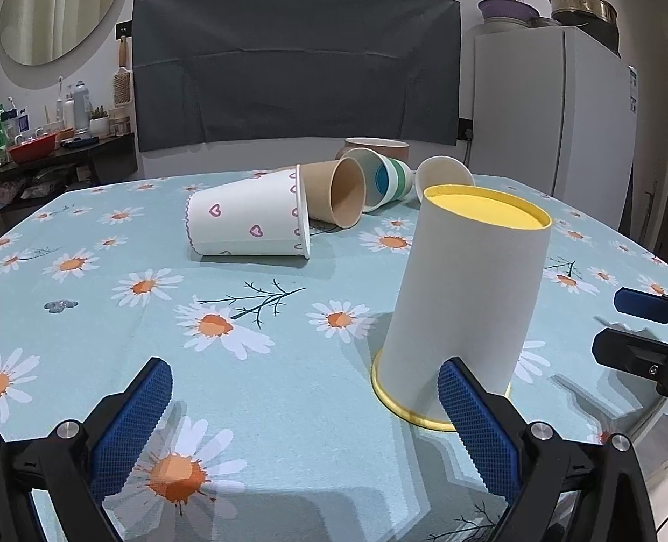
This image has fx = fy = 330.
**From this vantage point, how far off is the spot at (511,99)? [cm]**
90.2 centimetres

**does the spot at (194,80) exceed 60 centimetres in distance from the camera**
yes

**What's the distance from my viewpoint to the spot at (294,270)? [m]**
0.249 metres

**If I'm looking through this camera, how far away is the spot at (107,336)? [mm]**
161 millimetres

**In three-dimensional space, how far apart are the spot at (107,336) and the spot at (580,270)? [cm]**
41.7 centimetres

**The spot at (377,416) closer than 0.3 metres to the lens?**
yes

